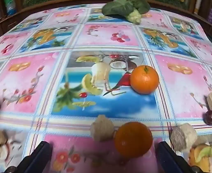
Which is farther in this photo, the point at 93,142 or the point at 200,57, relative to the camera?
the point at 200,57

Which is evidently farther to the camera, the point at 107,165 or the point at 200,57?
the point at 200,57

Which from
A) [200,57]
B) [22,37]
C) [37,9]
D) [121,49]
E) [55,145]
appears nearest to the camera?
[55,145]

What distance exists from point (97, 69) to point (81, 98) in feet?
0.183

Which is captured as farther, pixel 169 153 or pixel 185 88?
pixel 185 88

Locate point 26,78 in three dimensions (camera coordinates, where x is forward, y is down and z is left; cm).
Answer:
(17.0, -1.7, 12.2)

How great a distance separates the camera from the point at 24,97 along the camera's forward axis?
0.144m

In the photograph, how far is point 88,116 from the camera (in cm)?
13.1

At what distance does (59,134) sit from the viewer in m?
0.115

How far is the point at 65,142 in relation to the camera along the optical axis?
0.110m

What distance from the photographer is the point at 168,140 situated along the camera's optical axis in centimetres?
11.4

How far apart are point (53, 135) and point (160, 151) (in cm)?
10.5

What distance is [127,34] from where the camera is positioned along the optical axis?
0.904 ft

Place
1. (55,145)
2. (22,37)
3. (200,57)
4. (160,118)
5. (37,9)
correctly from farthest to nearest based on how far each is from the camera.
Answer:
1. (37,9)
2. (22,37)
3. (200,57)
4. (160,118)
5. (55,145)

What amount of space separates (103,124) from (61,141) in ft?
0.150

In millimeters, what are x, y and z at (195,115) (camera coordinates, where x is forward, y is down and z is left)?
(137, 34, -120)

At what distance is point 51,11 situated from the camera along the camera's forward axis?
1.379ft

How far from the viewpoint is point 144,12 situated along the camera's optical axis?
344mm

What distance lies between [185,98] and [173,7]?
125.5cm

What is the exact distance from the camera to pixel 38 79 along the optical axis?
0.550 feet

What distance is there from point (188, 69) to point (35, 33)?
37.1 cm

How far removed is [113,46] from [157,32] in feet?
0.572

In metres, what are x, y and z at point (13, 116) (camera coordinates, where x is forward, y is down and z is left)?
(0.124, 0.032, 0.116)
